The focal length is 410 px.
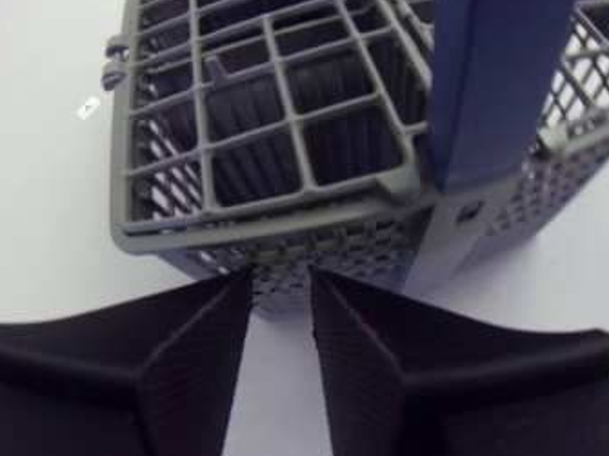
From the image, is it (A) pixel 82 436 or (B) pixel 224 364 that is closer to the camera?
(A) pixel 82 436

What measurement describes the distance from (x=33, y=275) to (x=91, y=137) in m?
0.101

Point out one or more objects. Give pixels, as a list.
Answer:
- cutlery basket (266,109)
- handle (504,20)

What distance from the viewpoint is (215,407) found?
80 millimetres

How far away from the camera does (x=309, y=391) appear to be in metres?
0.174

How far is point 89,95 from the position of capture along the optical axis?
26.5 cm

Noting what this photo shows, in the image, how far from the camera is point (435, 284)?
0.544ft

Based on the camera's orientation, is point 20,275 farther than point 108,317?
Yes

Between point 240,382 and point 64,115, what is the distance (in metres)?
0.229

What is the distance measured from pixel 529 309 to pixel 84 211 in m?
0.250

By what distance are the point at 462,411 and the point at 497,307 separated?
0.490 ft

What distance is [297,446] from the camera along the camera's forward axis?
165 mm

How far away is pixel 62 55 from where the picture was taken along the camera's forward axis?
292 millimetres

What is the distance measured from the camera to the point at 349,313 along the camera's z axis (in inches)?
2.91

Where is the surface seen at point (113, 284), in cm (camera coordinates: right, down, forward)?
(-10.3, 3.3, 20.7)

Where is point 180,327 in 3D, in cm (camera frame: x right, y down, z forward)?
(-1.9, 1.6, 6.1)

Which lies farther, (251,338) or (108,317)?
(251,338)

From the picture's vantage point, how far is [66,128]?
0.842 ft
